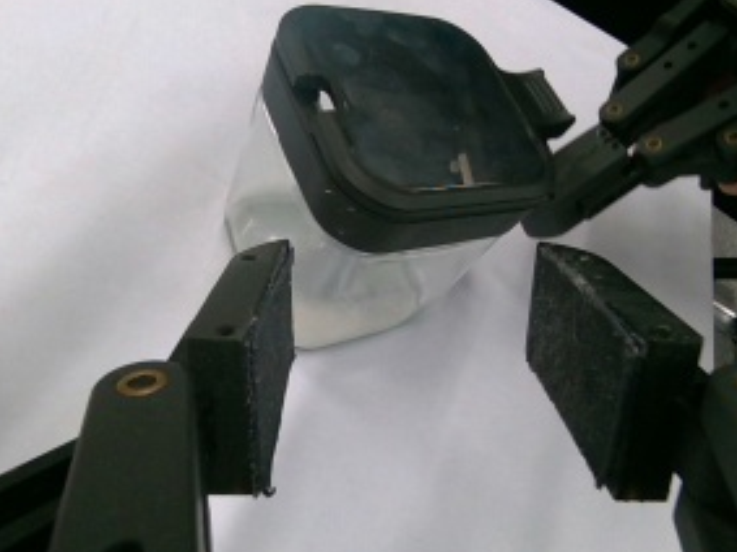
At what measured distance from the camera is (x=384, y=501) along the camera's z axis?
0.19 metres

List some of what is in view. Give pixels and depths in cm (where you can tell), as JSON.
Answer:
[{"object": "container", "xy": [326, 279]}, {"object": "black latched lid", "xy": [397, 110], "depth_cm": 15.7}]

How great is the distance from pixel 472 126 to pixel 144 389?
0.13 metres

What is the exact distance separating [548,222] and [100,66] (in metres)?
0.19

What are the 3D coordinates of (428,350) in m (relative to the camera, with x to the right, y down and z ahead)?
(0.024, 0.029, 0.224)

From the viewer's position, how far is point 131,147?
220mm

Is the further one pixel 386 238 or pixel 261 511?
pixel 261 511

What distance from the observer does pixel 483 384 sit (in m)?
0.23

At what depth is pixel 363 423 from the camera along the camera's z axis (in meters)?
0.20

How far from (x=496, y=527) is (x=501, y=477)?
1.8cm

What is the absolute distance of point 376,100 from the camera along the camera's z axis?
0.511 ft

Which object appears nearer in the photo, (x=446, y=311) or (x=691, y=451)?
(x=691, y=451)

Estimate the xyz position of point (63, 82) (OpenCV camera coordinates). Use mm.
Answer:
(-122, -78, 224)

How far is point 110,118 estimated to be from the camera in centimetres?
22.3

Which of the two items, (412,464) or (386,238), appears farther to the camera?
(412,464)

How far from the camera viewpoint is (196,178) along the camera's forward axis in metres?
0.22

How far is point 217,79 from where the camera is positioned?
0.26 m

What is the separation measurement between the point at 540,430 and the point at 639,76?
0.14 metres
